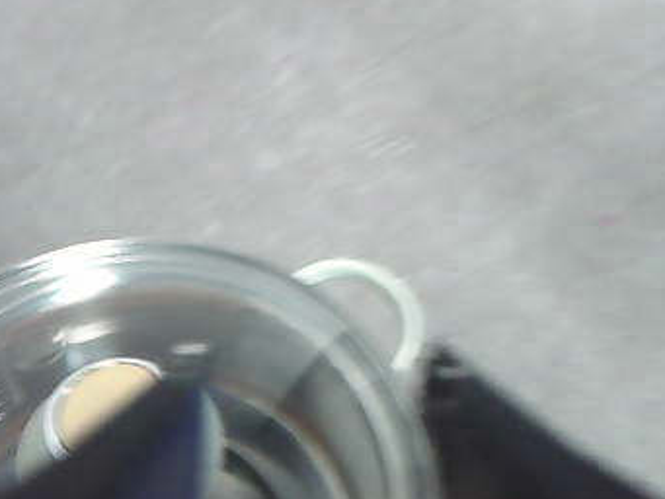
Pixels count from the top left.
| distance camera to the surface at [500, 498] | 9.6 centimetres |
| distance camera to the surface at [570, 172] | 63.9 centimetres |
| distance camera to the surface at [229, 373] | 42.4 centimetres |
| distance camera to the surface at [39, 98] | 64.1 centimetres |
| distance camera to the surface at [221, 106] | 65.1 centimetres |
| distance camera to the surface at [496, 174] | 63.3 centimetres |
